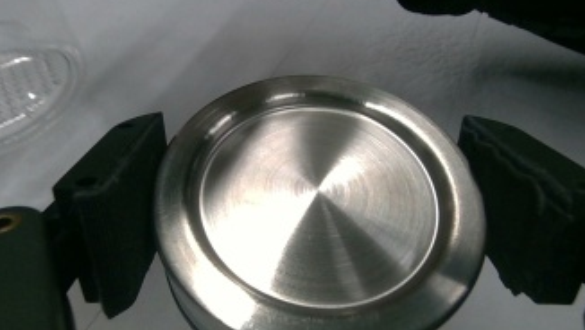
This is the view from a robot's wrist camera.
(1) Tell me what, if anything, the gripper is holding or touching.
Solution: The gripper's two black fingers are on either side of a round, shiny metal object and appear to be gripping it.
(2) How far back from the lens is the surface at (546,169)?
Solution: roughly 7.6 centimeters
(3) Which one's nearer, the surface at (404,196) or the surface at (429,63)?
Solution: the surface at (404,196)
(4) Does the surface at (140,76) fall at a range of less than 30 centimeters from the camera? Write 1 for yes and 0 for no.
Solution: 1
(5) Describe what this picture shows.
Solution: A round brushed-metal object sits between two black gripper fingers above a pale surface, with part of a clear round item at the left and a dark object at the upper right.
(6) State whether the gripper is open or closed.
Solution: Open around a round object
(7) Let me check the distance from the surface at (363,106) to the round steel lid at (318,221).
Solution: roughly 3.2 centimeters
